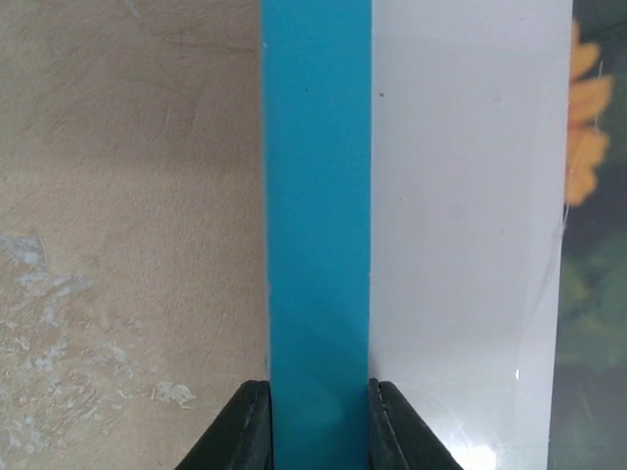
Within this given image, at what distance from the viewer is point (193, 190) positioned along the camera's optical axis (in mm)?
169

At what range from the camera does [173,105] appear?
16.5cm

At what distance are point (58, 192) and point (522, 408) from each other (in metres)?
0.20

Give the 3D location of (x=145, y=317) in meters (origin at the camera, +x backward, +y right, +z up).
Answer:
(-0.174, -0.065, -0.032)

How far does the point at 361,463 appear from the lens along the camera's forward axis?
0.281 ft

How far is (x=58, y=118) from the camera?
6.50 inches

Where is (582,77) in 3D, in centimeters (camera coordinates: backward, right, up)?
(-16.0, 9.6, 5.6)

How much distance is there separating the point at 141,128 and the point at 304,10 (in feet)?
0.35

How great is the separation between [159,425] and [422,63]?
17.2 cm

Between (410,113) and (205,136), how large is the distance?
75 millimetres

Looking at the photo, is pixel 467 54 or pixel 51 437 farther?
pixel 51 437

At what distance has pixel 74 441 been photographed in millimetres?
180

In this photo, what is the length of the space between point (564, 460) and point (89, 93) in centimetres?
23.3

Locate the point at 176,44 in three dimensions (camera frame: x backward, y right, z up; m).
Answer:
(-0.162, -0.049, 0.068)

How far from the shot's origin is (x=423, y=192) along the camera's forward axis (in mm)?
164

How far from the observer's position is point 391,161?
16.4 centimetres

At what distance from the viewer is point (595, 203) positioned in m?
0.17

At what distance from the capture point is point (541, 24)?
15.8cm

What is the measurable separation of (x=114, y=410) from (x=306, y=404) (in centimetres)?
12.9
